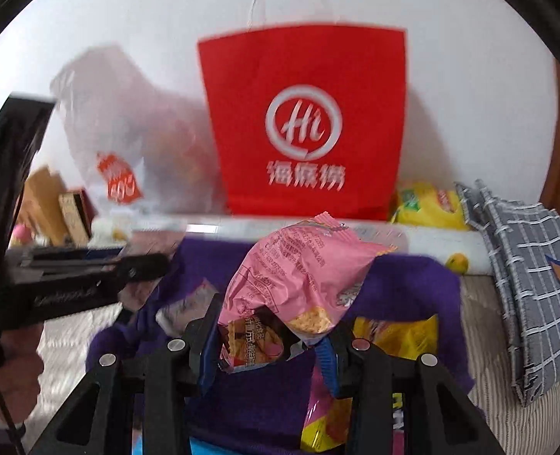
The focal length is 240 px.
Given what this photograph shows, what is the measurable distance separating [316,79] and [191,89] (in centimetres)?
26.0

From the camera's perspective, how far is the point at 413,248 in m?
0.24

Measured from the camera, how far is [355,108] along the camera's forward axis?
0.706ft

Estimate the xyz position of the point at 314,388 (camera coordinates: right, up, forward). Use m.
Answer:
(0.026, -0.115, 0.140)

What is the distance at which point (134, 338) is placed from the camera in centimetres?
18.8

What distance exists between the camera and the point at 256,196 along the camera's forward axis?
31.8 cm

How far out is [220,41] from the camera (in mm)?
195

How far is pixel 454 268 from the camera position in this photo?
0.23 m

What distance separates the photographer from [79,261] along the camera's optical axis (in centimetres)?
9.8

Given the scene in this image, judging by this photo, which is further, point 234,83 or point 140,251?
point 234,83

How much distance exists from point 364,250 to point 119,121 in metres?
0.31

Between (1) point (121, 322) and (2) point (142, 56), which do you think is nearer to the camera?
(1) point (121, 322)

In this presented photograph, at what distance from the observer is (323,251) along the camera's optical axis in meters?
0.09

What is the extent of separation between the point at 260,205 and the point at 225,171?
66 millimetres

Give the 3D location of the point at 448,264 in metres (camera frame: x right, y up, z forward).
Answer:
(0.204, -0.042, 0.230)

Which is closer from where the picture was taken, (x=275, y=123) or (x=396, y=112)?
(x=396, y=112)

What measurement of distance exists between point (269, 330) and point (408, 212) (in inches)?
10.86

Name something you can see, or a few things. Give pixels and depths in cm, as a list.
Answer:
- pink snack bag (294, 280): 8.3 cm
